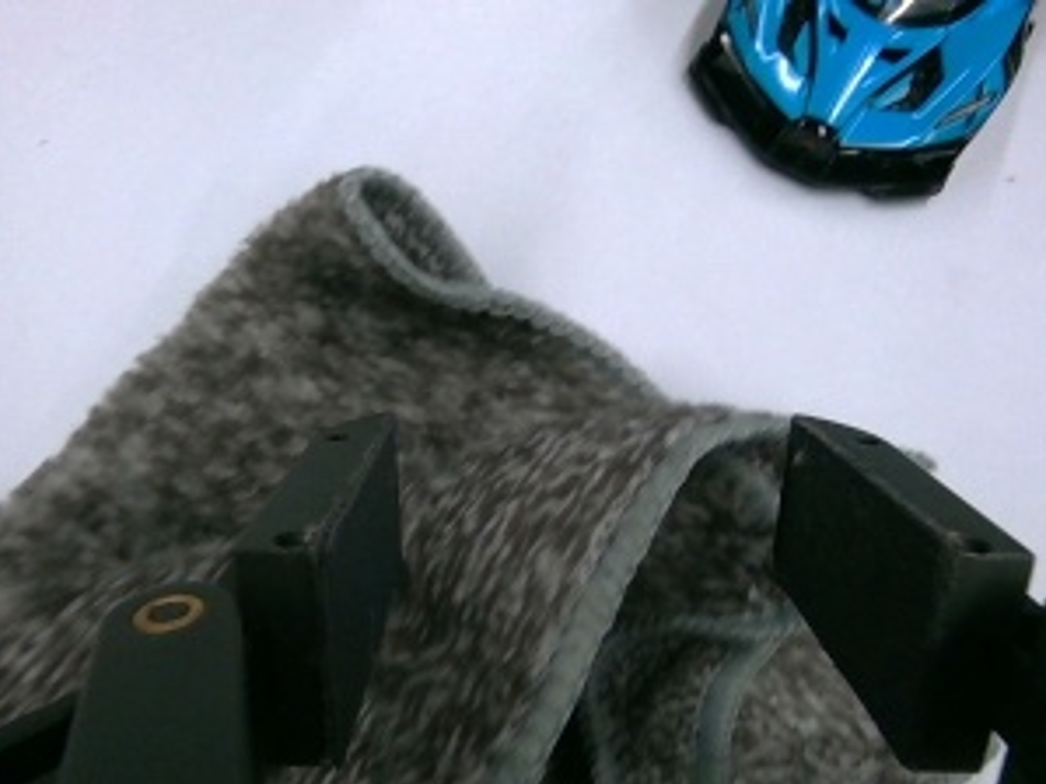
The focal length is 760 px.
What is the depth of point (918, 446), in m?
0.16
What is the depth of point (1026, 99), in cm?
19.7
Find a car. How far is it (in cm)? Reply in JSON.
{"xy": [855, 85], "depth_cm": 17.5}
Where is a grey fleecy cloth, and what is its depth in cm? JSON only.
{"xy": [592, 617], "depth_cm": 10.0}
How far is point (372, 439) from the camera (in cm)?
8.9
